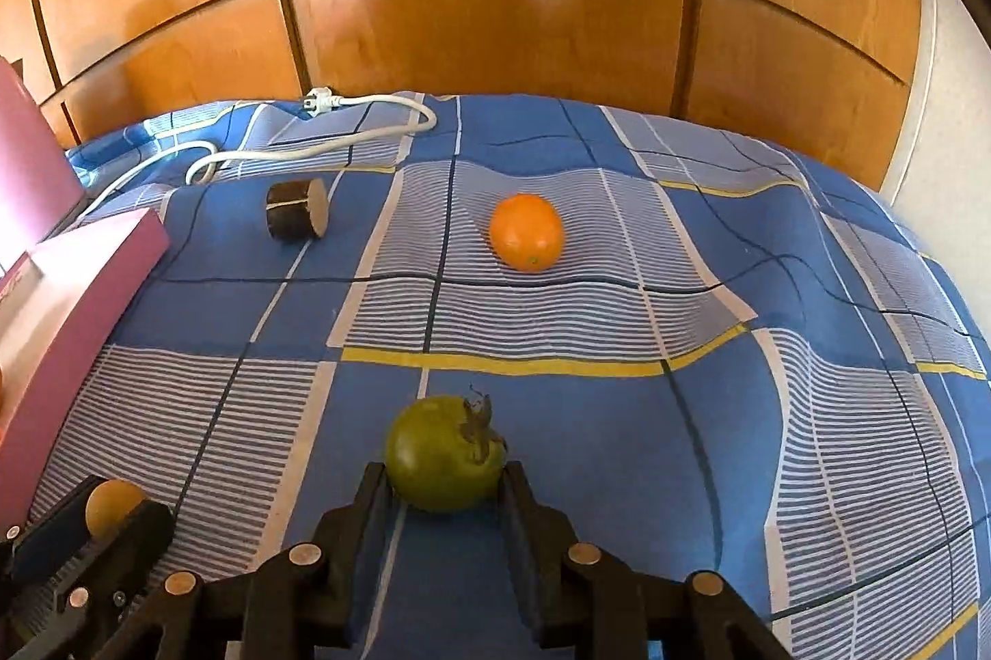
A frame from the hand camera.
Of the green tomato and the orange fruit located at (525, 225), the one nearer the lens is the green tomato.
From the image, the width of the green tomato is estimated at 1.3 inches.
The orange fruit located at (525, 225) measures 1.3 inches across.
